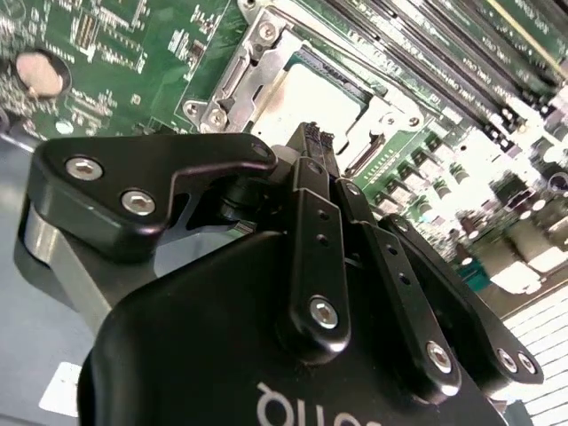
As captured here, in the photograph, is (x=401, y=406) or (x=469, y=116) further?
(x=469, y=116)

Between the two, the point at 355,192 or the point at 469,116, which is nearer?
the point at 355,192

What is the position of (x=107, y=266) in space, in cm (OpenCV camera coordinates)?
(-3.6, 1.1, 7.3)

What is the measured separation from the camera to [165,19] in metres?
0.153

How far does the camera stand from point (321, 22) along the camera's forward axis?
0.150 m

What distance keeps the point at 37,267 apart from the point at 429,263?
112 millimetres

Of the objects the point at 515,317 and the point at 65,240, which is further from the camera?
the point at 515,317

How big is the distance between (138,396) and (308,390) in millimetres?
29

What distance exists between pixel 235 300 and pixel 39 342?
10.6 cm

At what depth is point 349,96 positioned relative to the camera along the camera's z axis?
0.164 metres

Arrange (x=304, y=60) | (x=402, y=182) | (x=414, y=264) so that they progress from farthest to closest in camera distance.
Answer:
(x=402, y=182) → (x=304, y=60) → (x=414, y=264)

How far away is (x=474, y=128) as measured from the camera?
17.8 cm

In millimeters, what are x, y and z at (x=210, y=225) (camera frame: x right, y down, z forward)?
(-23, 5, 113)

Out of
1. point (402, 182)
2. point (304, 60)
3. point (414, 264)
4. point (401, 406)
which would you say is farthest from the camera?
point (402, 182)

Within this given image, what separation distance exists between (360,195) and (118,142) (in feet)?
0.285

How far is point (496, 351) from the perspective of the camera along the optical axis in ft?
0.298

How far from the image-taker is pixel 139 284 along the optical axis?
73mm

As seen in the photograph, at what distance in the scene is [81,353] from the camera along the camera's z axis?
5.34 inches

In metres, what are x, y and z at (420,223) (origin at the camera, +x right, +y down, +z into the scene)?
(0.085, 0.007, 0.217)

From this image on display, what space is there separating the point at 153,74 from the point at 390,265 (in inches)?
5.56

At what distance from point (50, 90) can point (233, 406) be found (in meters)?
0.178

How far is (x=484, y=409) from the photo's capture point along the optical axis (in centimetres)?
7.8

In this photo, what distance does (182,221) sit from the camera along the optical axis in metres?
0.102
